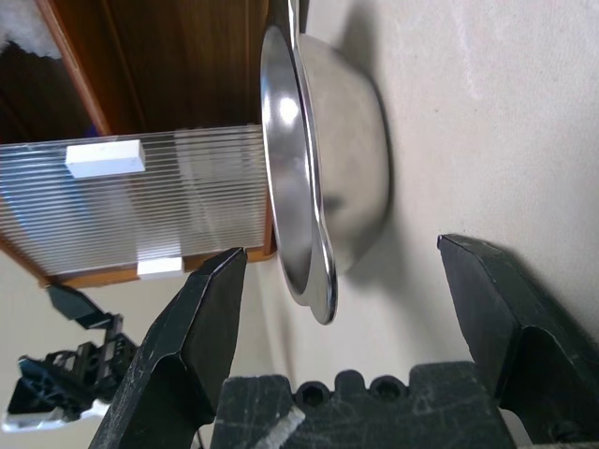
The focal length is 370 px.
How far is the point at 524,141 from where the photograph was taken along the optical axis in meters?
0.087

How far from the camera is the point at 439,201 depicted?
125 mm

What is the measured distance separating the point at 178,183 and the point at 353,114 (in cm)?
26.9

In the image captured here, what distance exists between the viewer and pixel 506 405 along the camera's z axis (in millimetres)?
74

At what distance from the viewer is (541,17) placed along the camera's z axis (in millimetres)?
81

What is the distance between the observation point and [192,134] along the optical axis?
12.65 inches

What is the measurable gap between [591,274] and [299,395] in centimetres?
6.6

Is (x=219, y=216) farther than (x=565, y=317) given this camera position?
Yes

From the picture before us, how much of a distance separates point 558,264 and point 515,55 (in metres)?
0.050

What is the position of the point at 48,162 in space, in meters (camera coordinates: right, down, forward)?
(-0.211, -0.055, 0.314)

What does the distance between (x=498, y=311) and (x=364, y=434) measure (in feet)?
0.123

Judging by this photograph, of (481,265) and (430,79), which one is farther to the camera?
(430,79)

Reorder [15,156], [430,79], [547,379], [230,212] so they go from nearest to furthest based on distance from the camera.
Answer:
[547,379]
[430,79]
[15,156]
[230,212]

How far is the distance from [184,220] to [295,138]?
0.763 ft

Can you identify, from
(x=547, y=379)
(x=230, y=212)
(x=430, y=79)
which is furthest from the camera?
(x=230, y=212)

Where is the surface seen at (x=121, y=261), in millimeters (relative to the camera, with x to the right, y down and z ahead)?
(-216, 44, 461)

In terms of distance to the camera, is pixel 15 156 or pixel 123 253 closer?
pixel 15 156

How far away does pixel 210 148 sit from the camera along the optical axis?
13.29 inches

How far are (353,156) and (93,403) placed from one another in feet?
1.067

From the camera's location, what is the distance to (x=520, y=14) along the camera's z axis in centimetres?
8.6

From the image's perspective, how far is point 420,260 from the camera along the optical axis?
143 mm

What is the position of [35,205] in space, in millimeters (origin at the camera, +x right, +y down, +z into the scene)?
(-249, -20, 352)

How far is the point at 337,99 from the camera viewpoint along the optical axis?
0.137 meters
